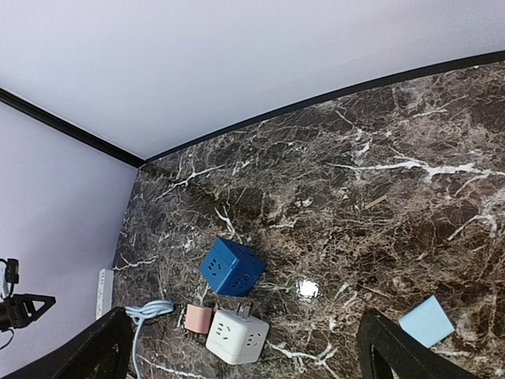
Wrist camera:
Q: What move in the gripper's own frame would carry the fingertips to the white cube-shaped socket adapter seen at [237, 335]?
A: left: 0.9 centimetres; down: 19.4 centimetres; forward: 12.5 centimetres
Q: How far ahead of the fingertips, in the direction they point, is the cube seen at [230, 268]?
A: 19.7 centimetres
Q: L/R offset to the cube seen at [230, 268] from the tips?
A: left: 1.9 centimetres
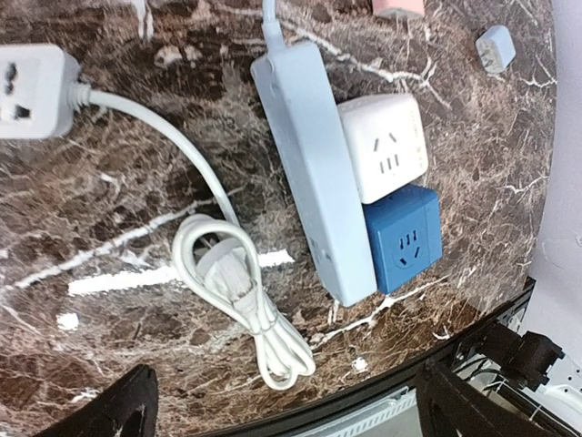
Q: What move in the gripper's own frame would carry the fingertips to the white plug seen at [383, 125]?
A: right: 5.5 centimetres; up: 6.8 centimetres; forward: 11.4 centimetres
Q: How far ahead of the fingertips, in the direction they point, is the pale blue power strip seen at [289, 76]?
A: 10.1 centimetres
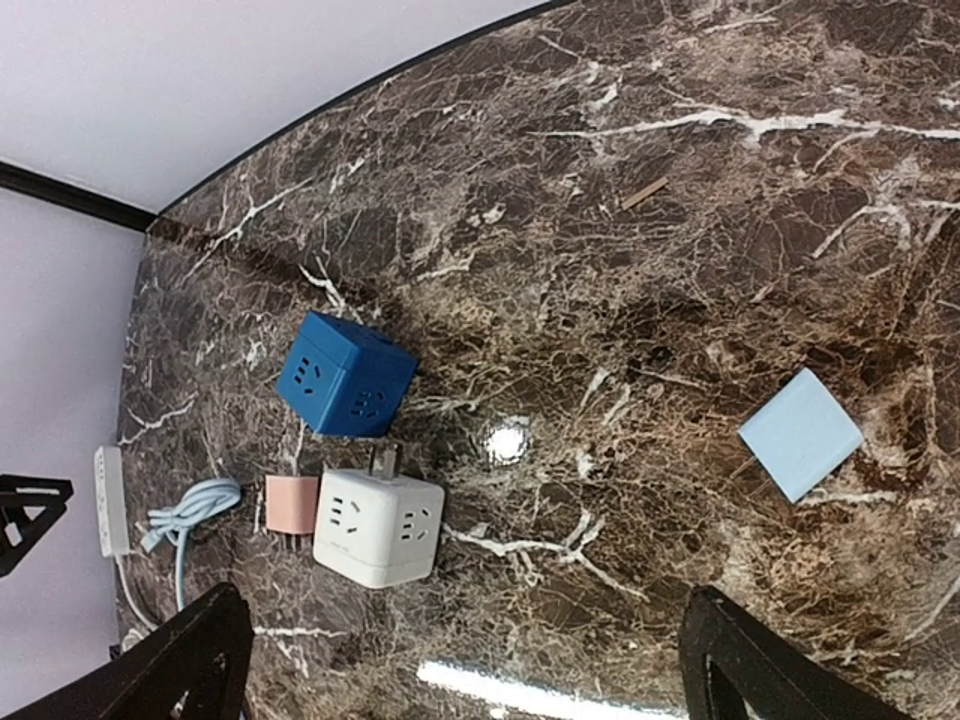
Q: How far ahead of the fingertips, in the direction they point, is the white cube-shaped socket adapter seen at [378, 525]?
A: 13.4 centimetres
